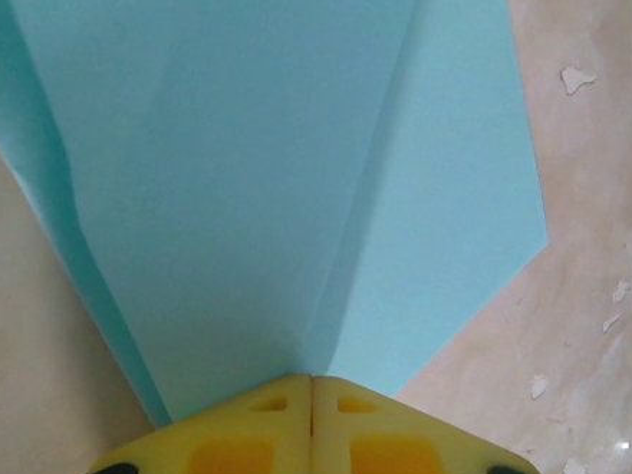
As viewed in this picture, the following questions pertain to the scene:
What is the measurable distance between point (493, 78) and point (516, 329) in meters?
0.060

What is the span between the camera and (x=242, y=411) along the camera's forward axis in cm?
7.9

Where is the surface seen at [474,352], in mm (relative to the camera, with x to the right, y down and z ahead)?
(35, 26, 128)

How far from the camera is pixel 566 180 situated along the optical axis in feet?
0.463

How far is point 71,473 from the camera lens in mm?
74

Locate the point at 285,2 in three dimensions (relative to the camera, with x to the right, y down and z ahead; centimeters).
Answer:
(-0.5, -3.4, 8.1)

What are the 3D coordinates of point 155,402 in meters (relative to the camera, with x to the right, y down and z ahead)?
(-0.022, 0.023, 0.080)

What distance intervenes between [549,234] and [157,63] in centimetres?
10.6

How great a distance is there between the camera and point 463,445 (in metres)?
0.071

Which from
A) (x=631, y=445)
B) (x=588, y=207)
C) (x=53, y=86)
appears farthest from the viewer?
(x=631, y=445)

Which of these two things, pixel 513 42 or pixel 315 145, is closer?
pixel 315 145

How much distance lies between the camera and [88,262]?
0.230ft

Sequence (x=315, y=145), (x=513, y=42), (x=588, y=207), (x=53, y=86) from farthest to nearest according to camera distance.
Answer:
(x=588, y=207), (x=513, y=42), (x=315, y=145), (x=53, y=86)

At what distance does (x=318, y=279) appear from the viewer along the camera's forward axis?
0.310ft

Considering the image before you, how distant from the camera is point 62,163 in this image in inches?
2.59

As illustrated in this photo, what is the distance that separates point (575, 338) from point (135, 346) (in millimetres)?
126

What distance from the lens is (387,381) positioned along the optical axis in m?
0.110

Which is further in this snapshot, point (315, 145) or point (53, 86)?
point (315, 145)

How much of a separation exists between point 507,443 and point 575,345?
1.39 inches

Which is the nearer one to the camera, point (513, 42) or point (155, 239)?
point (155, 239)

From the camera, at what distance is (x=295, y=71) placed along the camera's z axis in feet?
0.276

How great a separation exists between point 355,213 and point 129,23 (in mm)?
48

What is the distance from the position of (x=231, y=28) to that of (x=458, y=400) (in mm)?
93
